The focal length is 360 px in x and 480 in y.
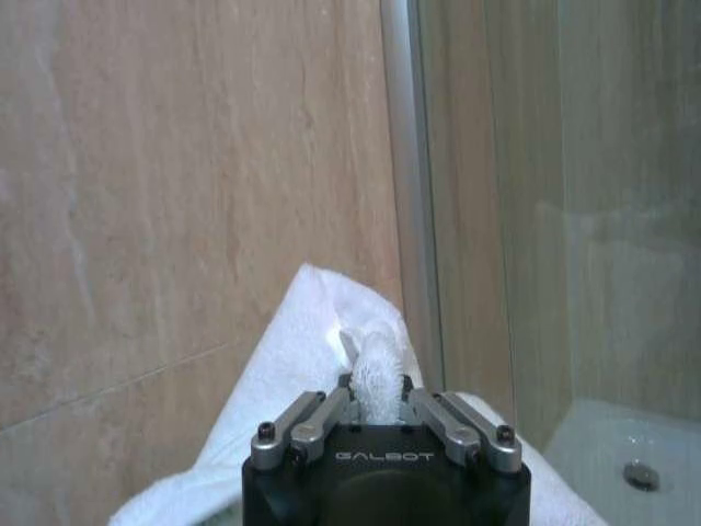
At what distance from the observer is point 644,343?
0.35 m

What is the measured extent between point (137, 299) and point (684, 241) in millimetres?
468

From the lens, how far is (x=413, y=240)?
0.49 metres

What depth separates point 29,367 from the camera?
0.782ft

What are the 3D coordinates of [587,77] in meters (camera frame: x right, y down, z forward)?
(0.231, -0.140, 0.355)

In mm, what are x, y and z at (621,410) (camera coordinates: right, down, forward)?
(273, 111, 365)

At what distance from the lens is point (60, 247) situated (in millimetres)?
249

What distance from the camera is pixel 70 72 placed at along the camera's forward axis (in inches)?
9.95

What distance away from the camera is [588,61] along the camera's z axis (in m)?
0.35

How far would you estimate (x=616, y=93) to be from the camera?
1.117 ft

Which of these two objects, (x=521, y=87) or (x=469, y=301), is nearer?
(x=521, y=87)

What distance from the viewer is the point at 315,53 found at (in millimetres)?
403

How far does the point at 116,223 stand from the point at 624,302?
45.9 cm

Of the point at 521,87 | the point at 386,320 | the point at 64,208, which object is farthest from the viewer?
the point at 521,87

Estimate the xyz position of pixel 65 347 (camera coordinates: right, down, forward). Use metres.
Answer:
(-0.204, 0.043, 0.251)

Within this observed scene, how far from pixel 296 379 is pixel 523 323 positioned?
316 mm

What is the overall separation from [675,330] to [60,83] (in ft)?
1.72

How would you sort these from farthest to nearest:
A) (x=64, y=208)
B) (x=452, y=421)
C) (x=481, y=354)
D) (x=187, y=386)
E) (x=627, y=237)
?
(x=481, y=354) → (x=627, y=237) → (x=187, y=386) → (x=64, y=208) → (x=452, y=421)

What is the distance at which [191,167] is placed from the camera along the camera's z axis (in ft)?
1.01

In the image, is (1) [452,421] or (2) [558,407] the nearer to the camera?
(1) [452,421]

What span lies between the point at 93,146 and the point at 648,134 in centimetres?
46.6

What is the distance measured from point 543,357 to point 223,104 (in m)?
0.40
